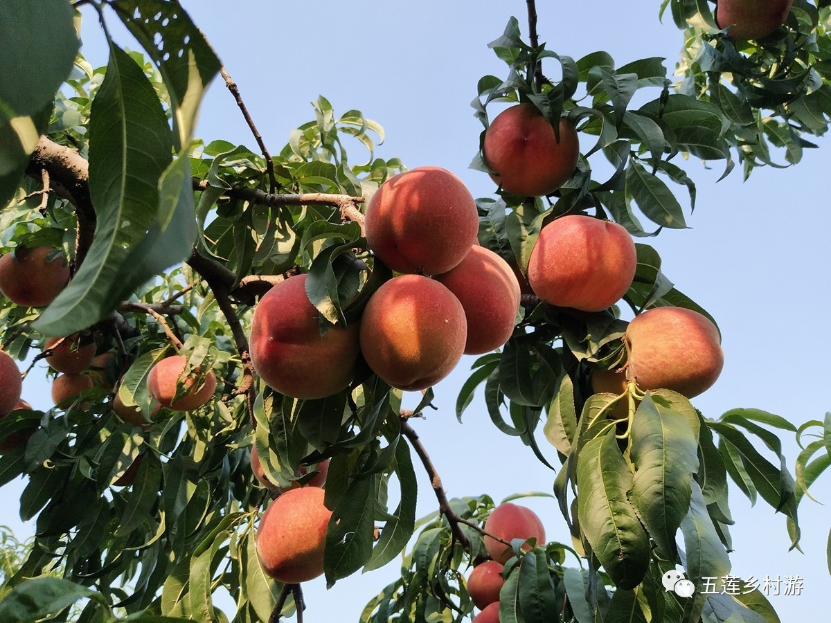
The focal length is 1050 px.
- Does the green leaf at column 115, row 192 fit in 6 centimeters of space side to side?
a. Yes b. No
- a
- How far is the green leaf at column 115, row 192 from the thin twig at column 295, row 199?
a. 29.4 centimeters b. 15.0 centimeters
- a
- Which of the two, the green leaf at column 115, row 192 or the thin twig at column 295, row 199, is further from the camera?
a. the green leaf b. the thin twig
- b
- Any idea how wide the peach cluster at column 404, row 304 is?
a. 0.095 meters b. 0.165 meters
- b
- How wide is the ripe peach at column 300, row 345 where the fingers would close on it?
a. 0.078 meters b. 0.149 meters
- a
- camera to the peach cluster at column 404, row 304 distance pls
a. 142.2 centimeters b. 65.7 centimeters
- b
